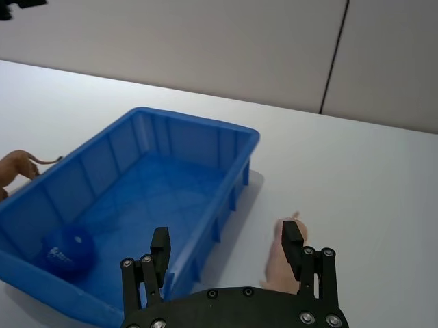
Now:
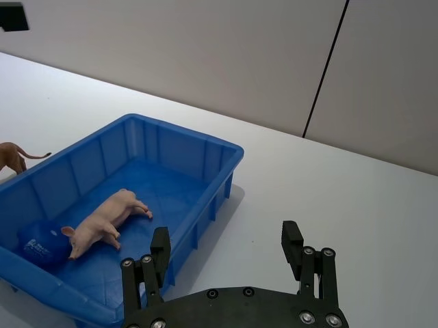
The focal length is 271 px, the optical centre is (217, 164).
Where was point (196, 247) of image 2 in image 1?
[219, 239]
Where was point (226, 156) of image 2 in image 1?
[241, 142]
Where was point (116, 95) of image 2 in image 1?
[122, 90]
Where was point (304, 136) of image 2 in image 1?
[321, 112]
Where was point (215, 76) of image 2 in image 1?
[222, 59]
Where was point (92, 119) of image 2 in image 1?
[100, 117]
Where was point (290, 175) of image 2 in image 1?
[310, 155]
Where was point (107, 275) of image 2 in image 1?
hidden
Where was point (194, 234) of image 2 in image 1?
[215, 226]
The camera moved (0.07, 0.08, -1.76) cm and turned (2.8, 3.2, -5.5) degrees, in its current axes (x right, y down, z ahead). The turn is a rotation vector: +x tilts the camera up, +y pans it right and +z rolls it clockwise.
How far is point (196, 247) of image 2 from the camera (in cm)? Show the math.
Same point in image 1: (219, 239)
Lens distortion: small
Without the rotation = (219, 239) rotated by (-2.8, -3.2, 5.5) degrees = (196, 253)
Shift in y = 253 - 247 = 6 px, too small to triangulate
Estimated depth ≈ 29.0 cm
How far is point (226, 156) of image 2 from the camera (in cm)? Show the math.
Same point in image 1: (241, 142)
Lens distortion: small
Without the rotation = (241, 142) rotated by (-2.8, -3.2, 5.5) degrees = (227, 157)
Shift in x = 227 - 226 = 1 px, too small to triangulate
Estimated depth ≈ 34.7 cm
